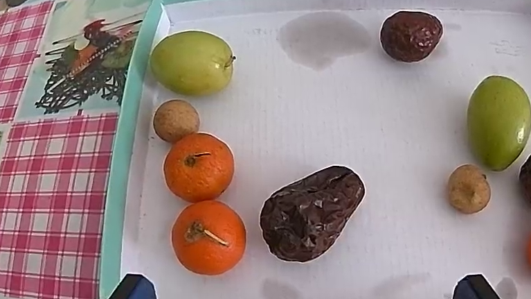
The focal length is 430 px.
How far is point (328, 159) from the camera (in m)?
0.239
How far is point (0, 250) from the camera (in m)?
0.220
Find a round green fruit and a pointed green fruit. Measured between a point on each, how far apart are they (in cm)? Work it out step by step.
Round green fruit: at (190, 61), depth ~ 23.3 cm
Pointed green fruit: at (500, 121), depth ~ 21.3 cm
Gap across the image ~ 17.5 cm
Depth gap = 23.3 - 21.3 = 2.0 cm
Total distance = sqrt(gap across the image**2 + depth gap**2) = sqrt(17.5**2 + 2.0**2) = 17.6 cm
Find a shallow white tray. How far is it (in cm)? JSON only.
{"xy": [419, 118], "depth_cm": 24.9}
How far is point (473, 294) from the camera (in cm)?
9.6
